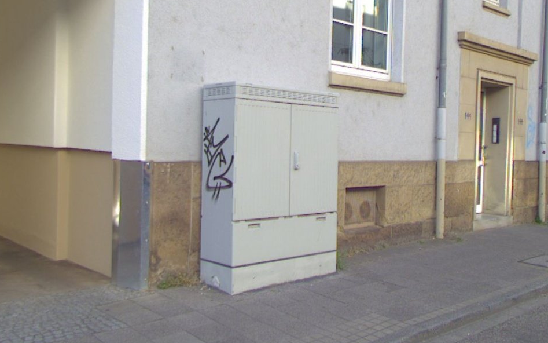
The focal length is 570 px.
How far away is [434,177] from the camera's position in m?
8.24

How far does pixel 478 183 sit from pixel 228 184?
536 centimetres

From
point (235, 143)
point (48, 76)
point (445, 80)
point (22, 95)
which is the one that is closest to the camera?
point (235, 143)

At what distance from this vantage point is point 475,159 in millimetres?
9006

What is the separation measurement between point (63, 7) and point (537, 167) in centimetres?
855

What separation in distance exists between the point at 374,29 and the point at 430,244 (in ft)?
9.91

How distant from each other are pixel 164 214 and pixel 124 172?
1.69ft

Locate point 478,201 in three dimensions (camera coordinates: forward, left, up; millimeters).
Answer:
(10195, -3639, -503)

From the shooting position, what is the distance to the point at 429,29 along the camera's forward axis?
804cm

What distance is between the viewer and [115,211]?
17.9 ft

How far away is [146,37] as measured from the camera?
509cm

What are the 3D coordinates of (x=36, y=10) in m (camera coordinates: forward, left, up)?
(6.56, 2.71, 1.77)

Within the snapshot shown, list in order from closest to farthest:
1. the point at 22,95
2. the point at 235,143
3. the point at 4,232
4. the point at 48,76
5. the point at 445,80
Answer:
the point at 235,143, the point at 48,76, the point at 22,95, the point at 4,232, the point at 445,80

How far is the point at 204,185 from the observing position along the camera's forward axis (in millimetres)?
5499

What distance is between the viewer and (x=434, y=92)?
8202 millimetres

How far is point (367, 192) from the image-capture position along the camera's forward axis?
24.7 feet

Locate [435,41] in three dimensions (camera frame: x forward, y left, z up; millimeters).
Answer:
(8131, -2320, 1788)

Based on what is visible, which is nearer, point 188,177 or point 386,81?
point 188,177

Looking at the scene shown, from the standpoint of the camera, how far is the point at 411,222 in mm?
7916

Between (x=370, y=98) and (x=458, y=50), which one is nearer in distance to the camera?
(x=370, y=98)

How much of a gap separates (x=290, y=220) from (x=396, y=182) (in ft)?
8.19

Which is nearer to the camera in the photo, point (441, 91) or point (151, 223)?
point (151, 223)

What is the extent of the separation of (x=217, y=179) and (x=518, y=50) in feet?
22.2
